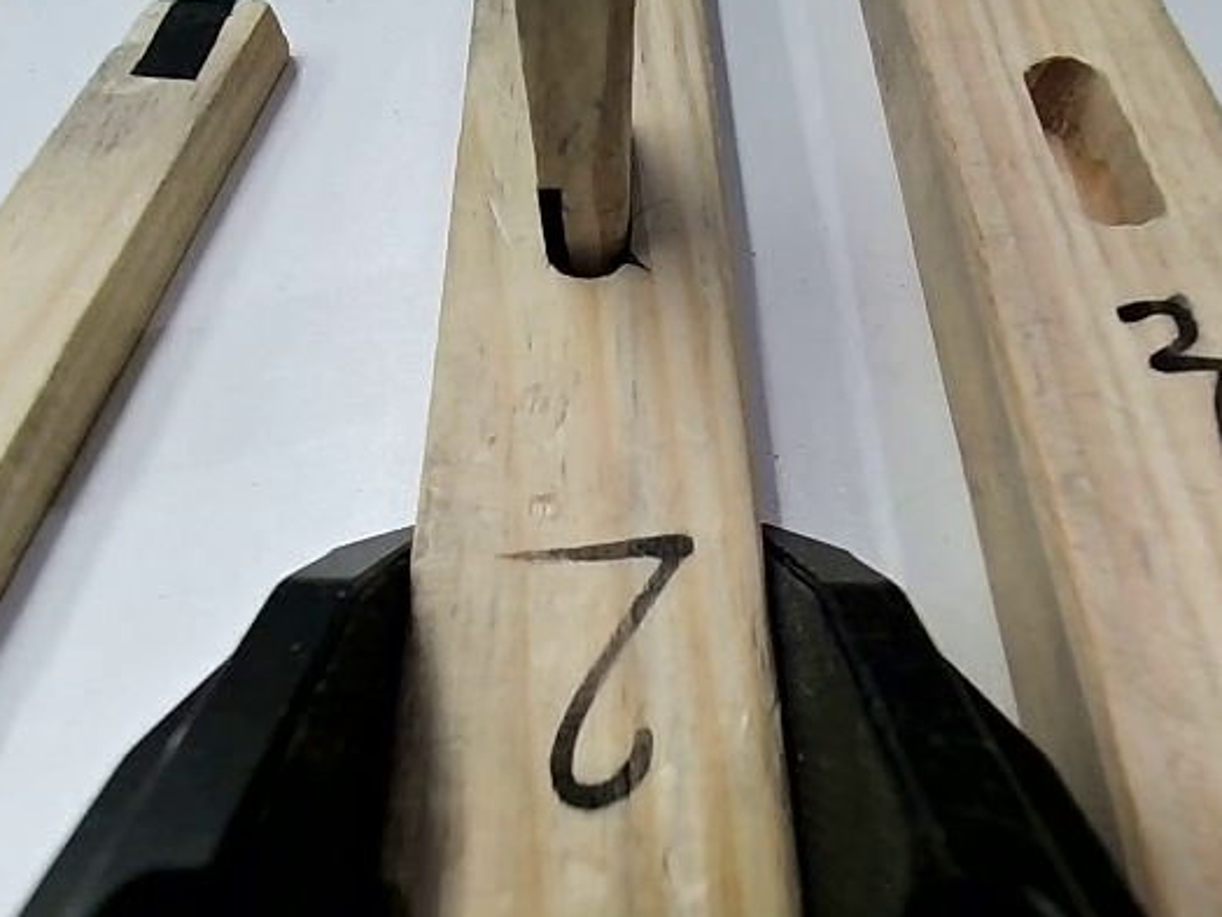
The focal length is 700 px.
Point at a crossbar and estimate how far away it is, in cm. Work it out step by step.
Position in the image: (572, 40)
Edges: (520, 78), (630, 76)
Size in the image = sqrt((630 - 520)^2 + (78 - 76)^2) = 110 px
Actual size: about 1.1 cm
Distance from the camera = focal length * actual size / size in the image = 700 * 1.1 / 110 = 7.0 cm
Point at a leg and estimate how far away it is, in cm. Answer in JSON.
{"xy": [607, 463], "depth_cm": 8.7}
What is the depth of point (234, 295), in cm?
13.2
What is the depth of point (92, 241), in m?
0.122
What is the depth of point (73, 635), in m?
0.104
